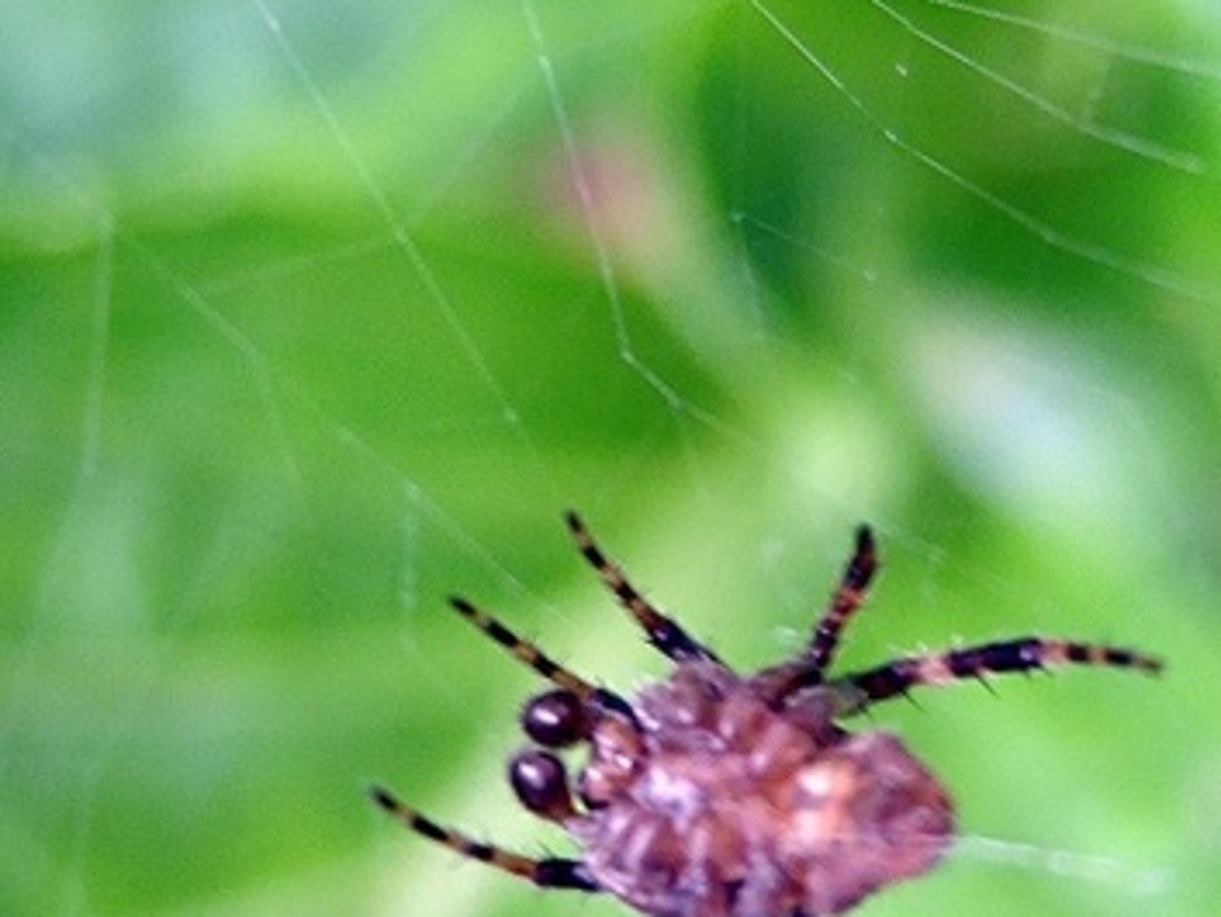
**Question:** distance camera the brown spider at (741, 814)
**Answer:** roughly 7.3 centimetres

